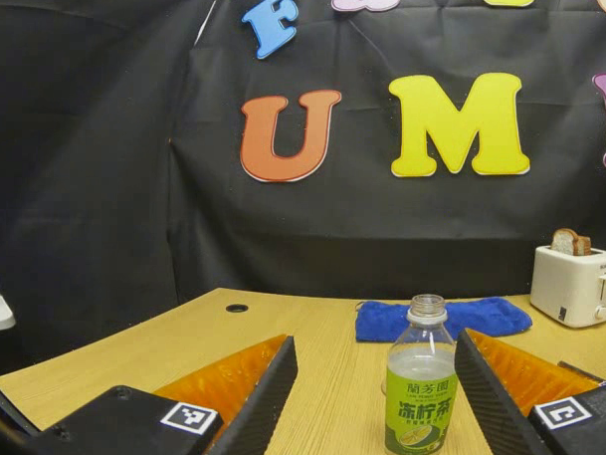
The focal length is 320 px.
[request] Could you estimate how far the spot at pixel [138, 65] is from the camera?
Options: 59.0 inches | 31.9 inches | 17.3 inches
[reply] 31.9 inches
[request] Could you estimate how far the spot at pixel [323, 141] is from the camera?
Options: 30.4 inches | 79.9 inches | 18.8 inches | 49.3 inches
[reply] 30.4 inches
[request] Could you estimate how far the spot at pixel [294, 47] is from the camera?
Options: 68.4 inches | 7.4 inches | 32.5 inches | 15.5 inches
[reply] 32.5 inches
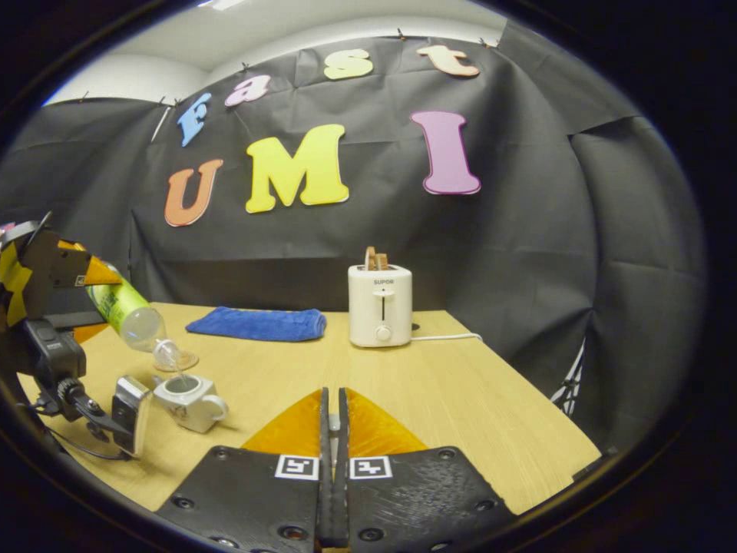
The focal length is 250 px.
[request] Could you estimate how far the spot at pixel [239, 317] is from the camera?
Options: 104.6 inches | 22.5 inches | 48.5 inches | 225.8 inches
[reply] 22.5 inches
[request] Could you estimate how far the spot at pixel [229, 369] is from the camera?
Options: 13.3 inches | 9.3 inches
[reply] 13.3 inches
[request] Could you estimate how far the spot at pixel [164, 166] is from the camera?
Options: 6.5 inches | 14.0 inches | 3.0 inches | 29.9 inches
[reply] 29.9 inches
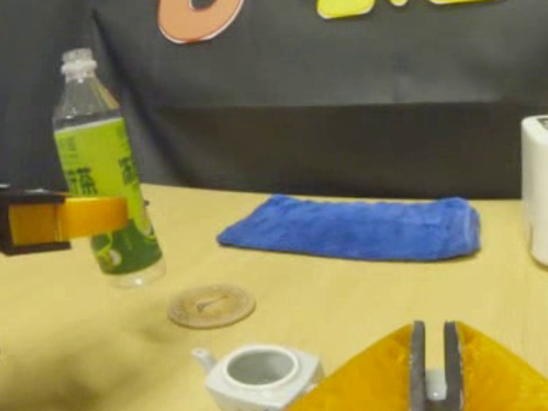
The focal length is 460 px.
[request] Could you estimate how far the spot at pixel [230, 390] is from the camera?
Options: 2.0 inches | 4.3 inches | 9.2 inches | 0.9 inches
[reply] 9.2 inches
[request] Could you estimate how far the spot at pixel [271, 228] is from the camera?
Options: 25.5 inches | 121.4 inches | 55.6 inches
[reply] 25.5 inches
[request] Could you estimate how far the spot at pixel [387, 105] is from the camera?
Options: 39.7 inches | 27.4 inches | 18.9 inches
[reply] 27.4 inches
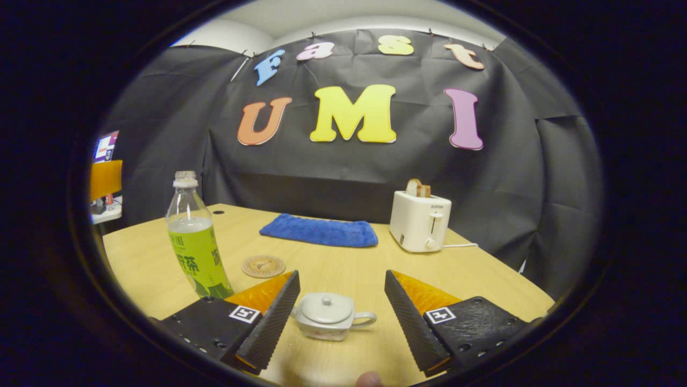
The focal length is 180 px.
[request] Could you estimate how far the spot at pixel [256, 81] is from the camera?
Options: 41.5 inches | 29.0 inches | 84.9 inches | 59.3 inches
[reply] 29.0 inches
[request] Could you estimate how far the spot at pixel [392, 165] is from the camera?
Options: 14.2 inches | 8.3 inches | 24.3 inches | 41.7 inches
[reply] 24.3 inches
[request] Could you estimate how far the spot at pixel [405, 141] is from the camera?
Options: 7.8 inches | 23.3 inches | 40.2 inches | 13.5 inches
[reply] 23.3 inches
